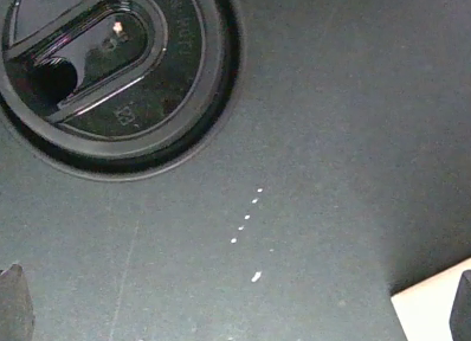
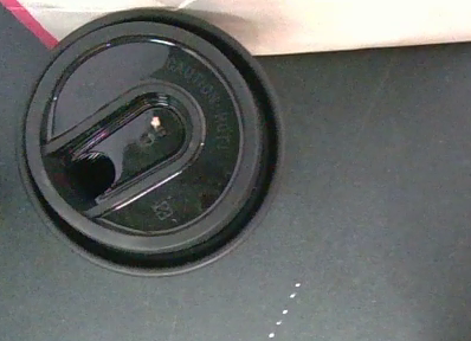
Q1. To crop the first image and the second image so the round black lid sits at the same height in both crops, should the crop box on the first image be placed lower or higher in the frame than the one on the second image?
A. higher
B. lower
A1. A

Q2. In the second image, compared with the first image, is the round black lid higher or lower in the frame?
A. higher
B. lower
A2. B

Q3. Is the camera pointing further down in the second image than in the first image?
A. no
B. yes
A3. A

